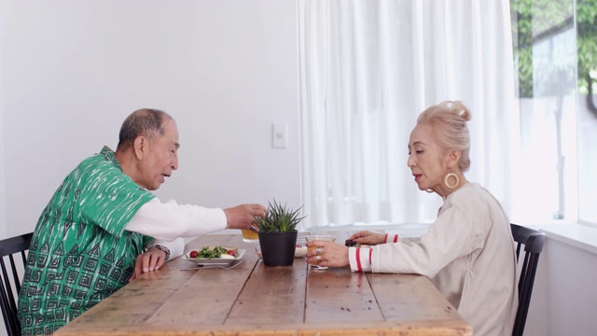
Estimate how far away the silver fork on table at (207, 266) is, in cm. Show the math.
Opposite edges: (180, 270), (239, 264)
Physical span ≈ 17.3 cm
Apparent span = √((239 - 180)² + (270 - 264)²) = 59 px
Focal length ≈ 670 px
Distance = focal length × physical span / apparent span = 670 × 17.3 / 59 = 196.5 cm
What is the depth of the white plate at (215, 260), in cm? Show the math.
Opposite edges: (182, 258), (244, 254)
Physical span ≈ 18.1 cm
Apparent span = √((244 - 182)² + (258 - 254)²) = 62 px
Distance = focal length × physical span / apparent span = 670 × 18.1 / 62 = 195.6 cm
